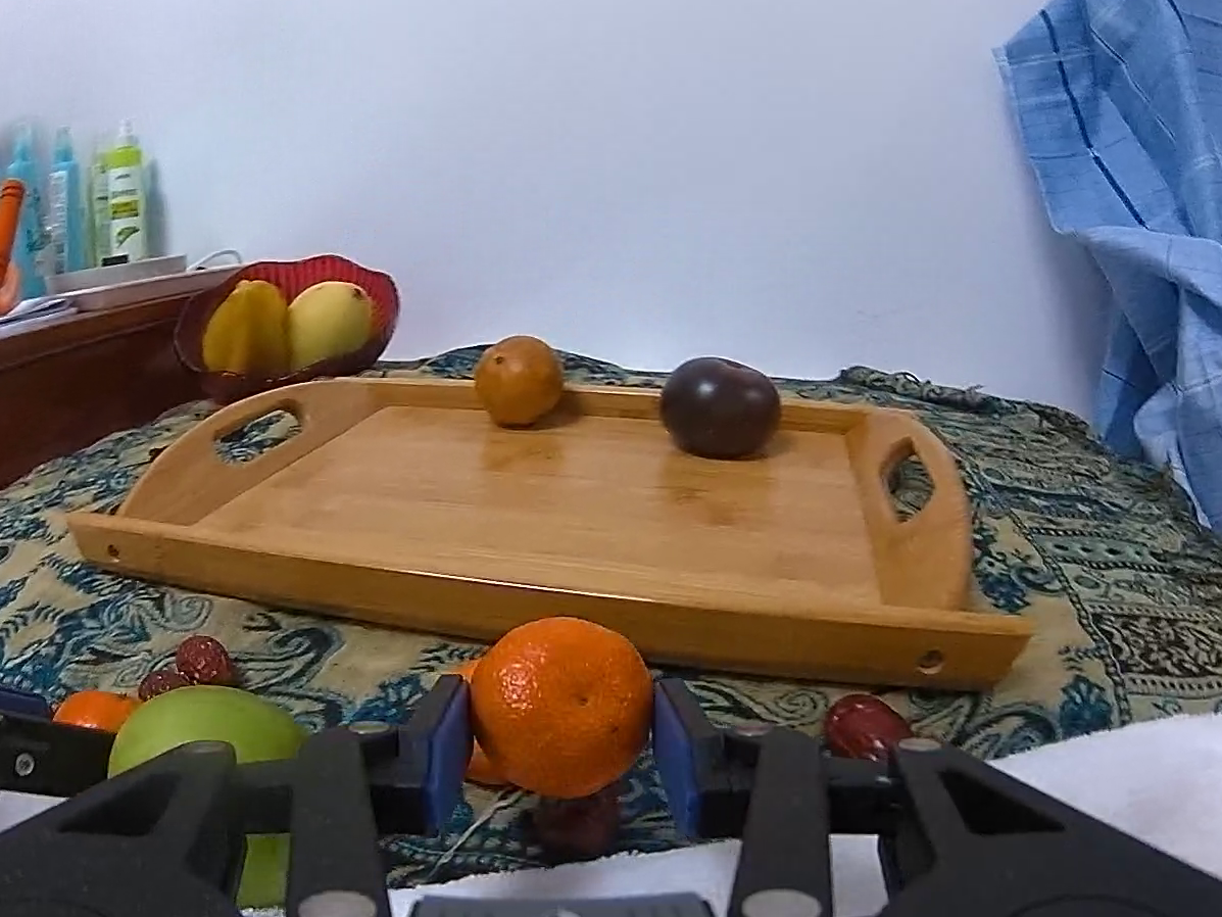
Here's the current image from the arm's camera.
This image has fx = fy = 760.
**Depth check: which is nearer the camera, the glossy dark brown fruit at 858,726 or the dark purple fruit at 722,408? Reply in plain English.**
Of the glossy dark brown fruit at 858,726 and the dark purple fruit at 722,408, nearest the camera position is the glossy dark brown fruit.

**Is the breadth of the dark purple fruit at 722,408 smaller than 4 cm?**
No.

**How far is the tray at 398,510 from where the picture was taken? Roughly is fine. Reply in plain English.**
In this image, the depth of the tray at 398,510 is roughly 35 cm.

